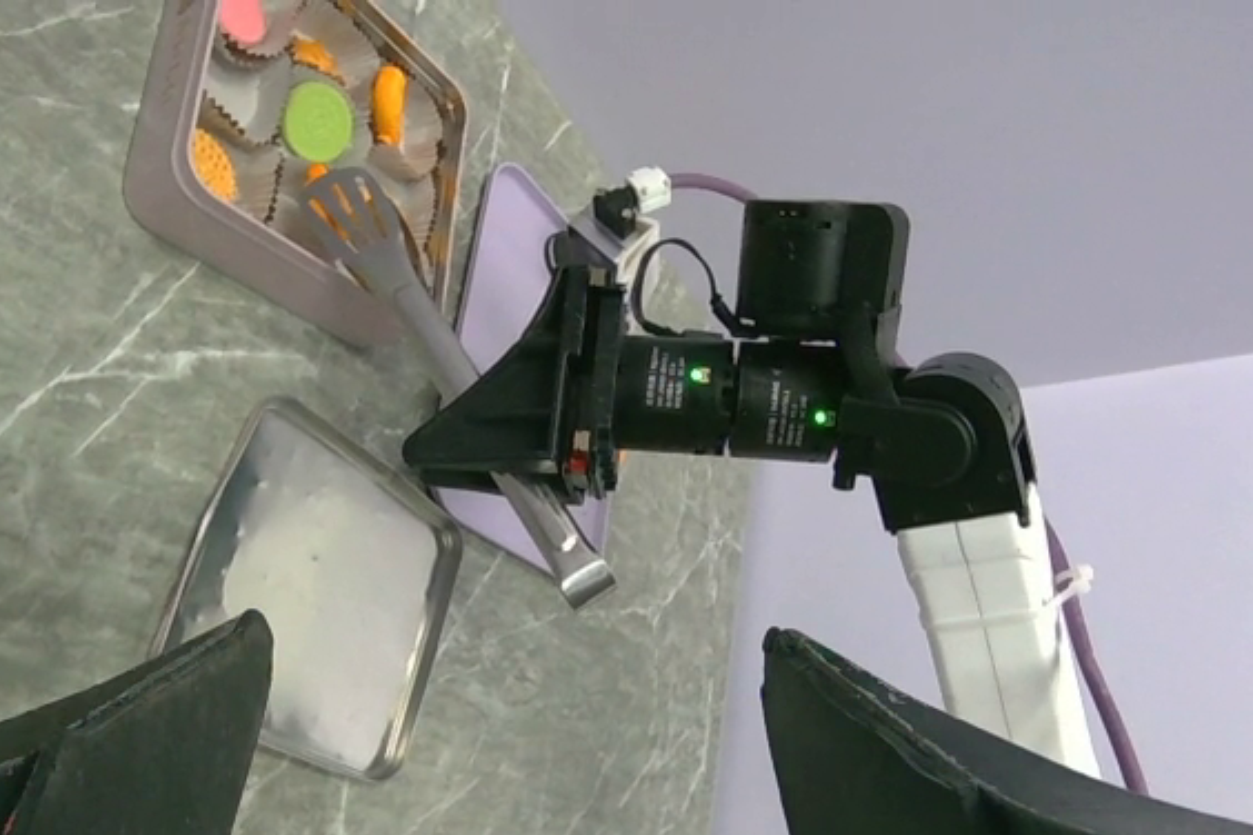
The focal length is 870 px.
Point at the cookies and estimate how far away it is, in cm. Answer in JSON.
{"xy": [316, 112], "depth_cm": 51.0}
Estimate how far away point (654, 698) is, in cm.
85.0
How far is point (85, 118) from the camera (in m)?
0.424
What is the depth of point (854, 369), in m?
0.375
